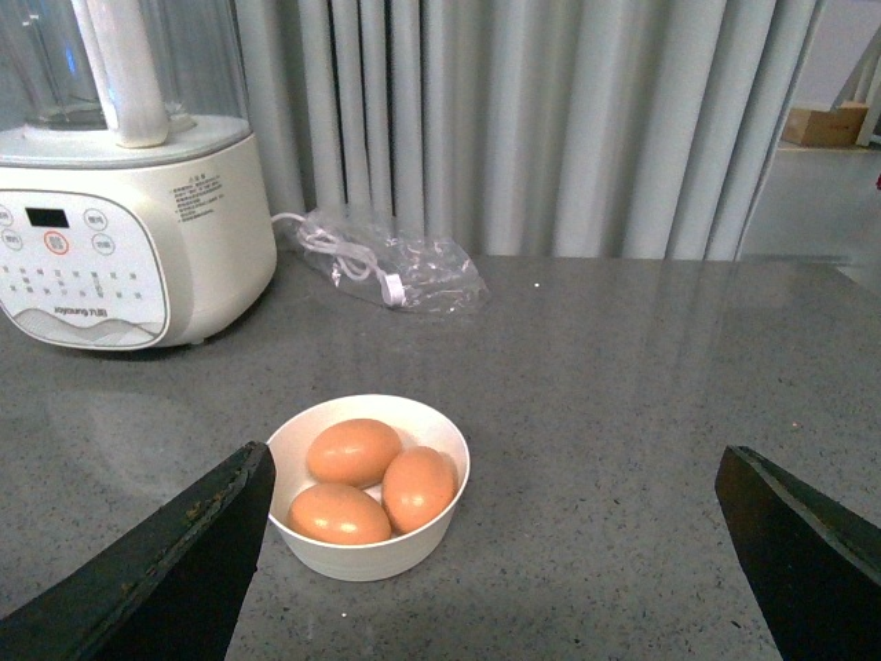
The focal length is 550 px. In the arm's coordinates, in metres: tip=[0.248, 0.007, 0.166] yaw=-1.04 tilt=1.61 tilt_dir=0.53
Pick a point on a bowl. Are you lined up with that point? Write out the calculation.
Bowl: pixel (365, 558)
Where the gripper would land, going straight down: below the picture
Error right in the picture ≈ -0.048 m
Error up in the picture ≈ 0.106 m
Picture right, in the arm's axes = (cos(yaw), sin(yaw)) = (cos(-1.04), sin(-1.04)) = (0.506, -0.862)
Picture up, in the arm's axes = (-sin(yaw), cos(yaw)) = (0.862, 0.506)
Move = error right * picture right + error up * picture up = -0.048 * (0.506, -0.862) + 0.106 * (0.862, 0.506) = (0.067, 0.095) m
Target = tip + move = (0.248, 0.007) + (0.067, 0.095) = (0.315, 0.102) m
Length of the move = sqrt(0.067^2 + 0.095^2) = 0.116 m
Lined up (within 0.02 m)? 0.116 >= 0.02, so no
